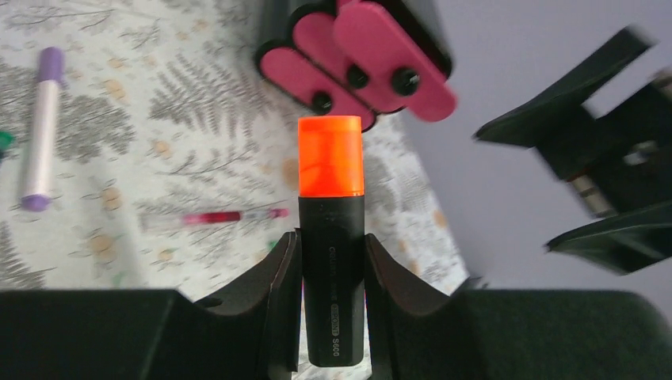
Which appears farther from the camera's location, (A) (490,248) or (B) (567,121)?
(A) (490,248)

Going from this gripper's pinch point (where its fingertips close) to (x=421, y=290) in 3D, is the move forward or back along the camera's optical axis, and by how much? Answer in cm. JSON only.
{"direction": "back", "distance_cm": 6.7}

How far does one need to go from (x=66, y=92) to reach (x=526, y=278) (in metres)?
0.763

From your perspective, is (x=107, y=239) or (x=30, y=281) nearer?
(x=30, y=281)

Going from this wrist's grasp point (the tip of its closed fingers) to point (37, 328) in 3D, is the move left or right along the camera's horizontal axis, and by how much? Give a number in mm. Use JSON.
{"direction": "left", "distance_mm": 26}

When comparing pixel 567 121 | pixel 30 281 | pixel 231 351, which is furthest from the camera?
pixel 567 121

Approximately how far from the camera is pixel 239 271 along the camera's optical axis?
296 millimetres

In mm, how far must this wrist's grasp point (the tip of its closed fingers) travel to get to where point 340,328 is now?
38

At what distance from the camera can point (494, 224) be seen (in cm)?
70.2

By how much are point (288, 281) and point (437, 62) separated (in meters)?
0.388

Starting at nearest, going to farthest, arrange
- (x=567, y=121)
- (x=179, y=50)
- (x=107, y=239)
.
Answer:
(x=107, y=239) → (x=567, y=121) → (x=179, y=50)

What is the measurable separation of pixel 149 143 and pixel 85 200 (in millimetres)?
70

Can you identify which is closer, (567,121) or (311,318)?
(311,318)

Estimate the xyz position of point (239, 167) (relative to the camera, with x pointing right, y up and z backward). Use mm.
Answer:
(-98, 26, -341)

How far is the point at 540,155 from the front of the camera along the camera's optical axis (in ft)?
0.921

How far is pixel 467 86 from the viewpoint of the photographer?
2.296 feet

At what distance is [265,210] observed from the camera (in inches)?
13.46

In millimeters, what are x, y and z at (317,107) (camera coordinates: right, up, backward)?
(-26, 110, -436)

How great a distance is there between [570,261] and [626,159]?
481 mm

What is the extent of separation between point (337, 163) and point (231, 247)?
0.644 feet

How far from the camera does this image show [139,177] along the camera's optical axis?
26.2 centimetres

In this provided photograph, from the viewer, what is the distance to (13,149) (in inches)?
8.26

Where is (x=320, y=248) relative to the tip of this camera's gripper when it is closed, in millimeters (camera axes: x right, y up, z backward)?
(-5, -3, 12)

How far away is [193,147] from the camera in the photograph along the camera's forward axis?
0.309m

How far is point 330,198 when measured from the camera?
0.446ft

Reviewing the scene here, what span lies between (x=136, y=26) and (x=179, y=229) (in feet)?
0.652

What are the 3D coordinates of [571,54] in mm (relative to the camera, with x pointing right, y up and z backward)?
(414, 247, -595)
